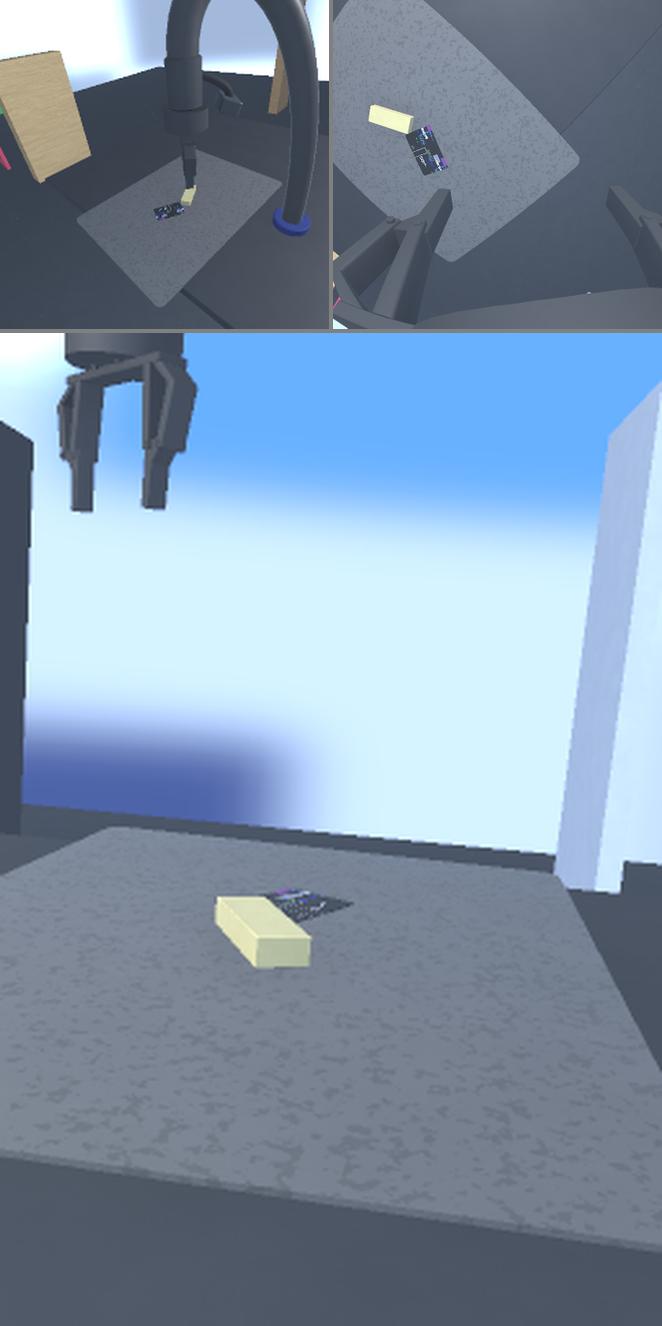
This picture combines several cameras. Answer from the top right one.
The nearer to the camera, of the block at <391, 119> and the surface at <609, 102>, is the block at <391, 119>.
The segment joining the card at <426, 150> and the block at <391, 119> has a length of 3.4 inches.
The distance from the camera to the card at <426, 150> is 15.1 inches.
